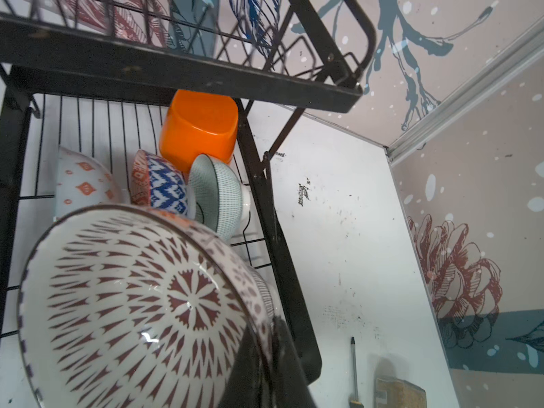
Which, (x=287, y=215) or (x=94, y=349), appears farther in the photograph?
(x=287, y=215)

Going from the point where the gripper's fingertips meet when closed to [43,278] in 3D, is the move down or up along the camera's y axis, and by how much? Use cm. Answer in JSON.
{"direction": "up", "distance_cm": 1.8}

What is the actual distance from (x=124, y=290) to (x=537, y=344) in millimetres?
592

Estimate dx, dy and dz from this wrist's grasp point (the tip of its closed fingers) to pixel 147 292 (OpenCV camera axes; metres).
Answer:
(-0.067, -0.002, 0.034)

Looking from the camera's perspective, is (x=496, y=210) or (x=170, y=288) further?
(x=496, y=210)

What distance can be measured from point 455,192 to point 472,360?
0.320m

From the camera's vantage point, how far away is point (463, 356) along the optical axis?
0.467 metres

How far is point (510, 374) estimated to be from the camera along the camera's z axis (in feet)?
1.324

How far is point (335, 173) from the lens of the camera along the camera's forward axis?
523mm

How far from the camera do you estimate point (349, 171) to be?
548mm

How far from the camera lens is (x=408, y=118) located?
2.046ft

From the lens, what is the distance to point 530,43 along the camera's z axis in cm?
44.6

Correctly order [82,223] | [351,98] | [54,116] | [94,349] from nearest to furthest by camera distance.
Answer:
[82,223] < [94,349] < [351,98] < [54,116]

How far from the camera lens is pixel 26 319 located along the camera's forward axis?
0.324 feet

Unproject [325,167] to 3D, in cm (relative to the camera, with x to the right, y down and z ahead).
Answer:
(12.0, -7.7, 51.8)

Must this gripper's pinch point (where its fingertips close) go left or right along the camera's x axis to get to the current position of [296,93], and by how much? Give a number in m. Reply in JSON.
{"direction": "right", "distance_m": 0.019}

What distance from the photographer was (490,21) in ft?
1.441

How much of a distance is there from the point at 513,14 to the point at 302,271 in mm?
587

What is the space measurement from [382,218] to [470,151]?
244mm

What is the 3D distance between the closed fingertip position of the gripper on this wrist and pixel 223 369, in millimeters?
48

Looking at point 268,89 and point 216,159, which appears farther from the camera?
point 216,159

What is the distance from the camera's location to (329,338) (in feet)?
1.143

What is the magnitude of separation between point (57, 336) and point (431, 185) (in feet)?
2.331

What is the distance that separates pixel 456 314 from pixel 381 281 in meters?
0.200

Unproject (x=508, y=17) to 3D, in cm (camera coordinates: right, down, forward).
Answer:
(43.8, -32.6, 43.1)

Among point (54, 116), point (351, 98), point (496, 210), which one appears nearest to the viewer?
point (351, 98)

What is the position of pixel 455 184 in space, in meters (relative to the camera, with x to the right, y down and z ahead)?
(0.425, -0.042, 0.541)
